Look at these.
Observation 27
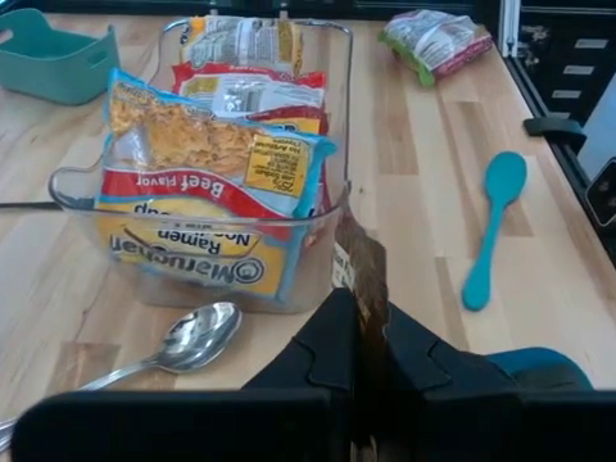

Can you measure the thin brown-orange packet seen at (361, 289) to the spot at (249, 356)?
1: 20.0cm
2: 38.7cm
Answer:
1
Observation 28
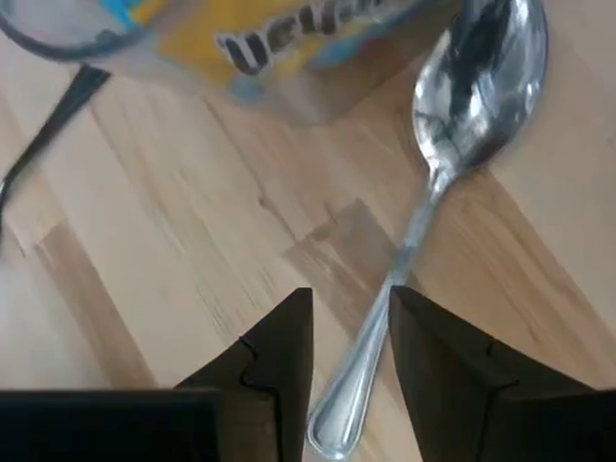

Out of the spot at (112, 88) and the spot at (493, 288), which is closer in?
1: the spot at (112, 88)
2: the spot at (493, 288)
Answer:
2
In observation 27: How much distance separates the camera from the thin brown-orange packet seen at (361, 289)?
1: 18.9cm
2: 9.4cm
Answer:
2
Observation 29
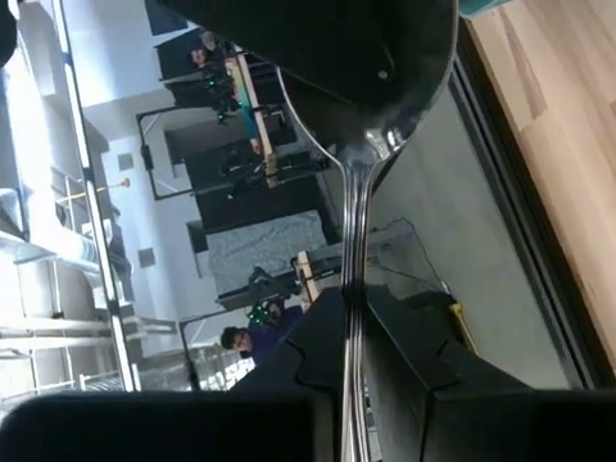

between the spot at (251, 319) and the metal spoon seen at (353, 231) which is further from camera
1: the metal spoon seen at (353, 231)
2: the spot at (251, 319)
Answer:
2
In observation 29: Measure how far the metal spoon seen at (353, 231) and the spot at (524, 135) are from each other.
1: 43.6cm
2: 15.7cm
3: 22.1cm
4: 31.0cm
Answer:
4
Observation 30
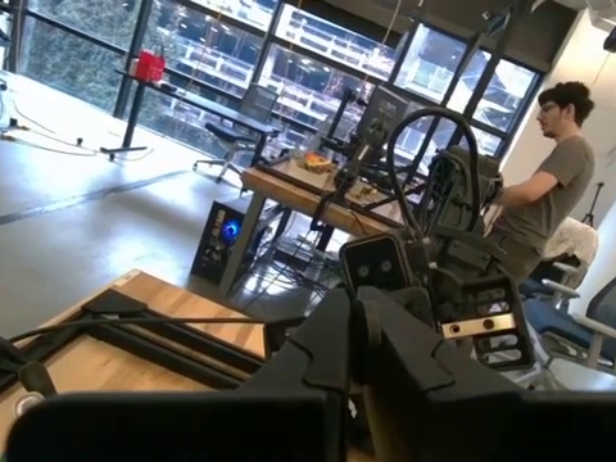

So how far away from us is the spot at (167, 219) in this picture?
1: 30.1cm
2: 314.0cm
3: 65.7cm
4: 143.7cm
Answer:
2
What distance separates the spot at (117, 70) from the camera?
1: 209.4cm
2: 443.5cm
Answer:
2
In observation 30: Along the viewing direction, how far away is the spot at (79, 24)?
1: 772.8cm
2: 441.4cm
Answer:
2
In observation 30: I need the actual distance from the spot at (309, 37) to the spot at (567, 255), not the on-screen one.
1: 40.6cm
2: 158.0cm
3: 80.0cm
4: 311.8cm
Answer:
4
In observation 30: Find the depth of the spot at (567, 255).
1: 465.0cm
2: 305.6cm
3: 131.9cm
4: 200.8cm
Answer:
2
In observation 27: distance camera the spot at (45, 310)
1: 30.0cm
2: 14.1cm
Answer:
1
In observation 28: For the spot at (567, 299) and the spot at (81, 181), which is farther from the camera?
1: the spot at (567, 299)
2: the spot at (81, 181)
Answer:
2
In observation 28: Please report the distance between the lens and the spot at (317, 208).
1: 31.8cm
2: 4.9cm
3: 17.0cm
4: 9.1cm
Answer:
3
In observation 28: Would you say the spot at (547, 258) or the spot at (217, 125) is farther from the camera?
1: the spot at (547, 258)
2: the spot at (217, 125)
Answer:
2
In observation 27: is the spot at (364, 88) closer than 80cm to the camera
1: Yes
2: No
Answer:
1
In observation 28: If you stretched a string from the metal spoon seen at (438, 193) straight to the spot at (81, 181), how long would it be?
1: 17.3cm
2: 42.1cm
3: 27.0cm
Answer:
1
